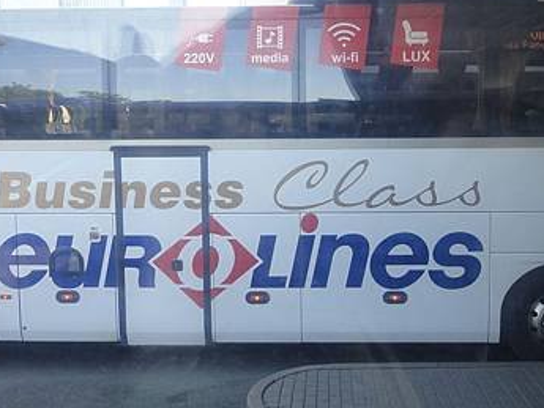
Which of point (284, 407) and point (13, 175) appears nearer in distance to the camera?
point (284, 407)

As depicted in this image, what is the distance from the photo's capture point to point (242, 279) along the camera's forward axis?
580 centimetres

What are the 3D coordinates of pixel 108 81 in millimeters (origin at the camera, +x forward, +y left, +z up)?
(5708, 1427, 1082)

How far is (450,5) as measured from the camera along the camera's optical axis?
5351 millimetres

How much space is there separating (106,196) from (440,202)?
2950 millimetres

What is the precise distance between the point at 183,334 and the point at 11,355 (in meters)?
1.92

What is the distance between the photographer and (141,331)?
5.97 metres

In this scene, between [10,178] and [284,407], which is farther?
[10,178]

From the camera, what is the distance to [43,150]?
579 centimetres

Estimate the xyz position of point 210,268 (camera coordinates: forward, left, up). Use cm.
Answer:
(582, 54, -58)

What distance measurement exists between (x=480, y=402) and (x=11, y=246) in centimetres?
421

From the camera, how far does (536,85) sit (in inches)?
208

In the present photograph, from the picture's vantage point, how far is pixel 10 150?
5813 millimetres

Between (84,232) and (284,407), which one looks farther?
(84,232)

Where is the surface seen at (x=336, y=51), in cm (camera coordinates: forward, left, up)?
(546, -56, 133)

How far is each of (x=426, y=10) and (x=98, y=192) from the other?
329cm

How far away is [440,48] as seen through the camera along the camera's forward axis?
535 cm

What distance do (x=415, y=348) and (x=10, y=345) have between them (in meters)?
4.13

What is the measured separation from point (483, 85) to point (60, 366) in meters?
4.67

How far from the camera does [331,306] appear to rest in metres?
5.74

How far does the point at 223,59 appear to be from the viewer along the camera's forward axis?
220 inches
